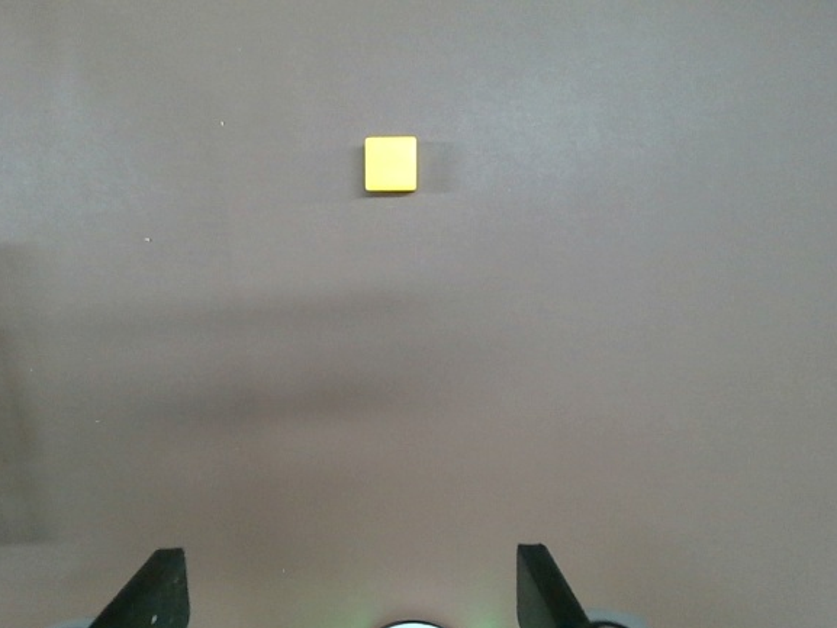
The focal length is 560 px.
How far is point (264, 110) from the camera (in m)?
0.589
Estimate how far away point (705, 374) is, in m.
0.621
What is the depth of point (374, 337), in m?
0.639
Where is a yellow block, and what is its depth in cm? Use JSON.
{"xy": [390, 155], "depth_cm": 54.7}
